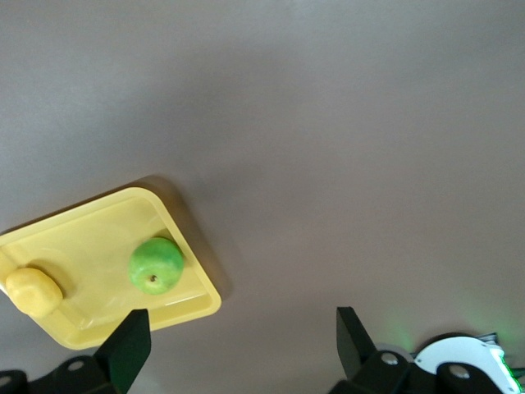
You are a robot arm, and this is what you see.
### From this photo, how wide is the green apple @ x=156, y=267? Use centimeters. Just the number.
8.2

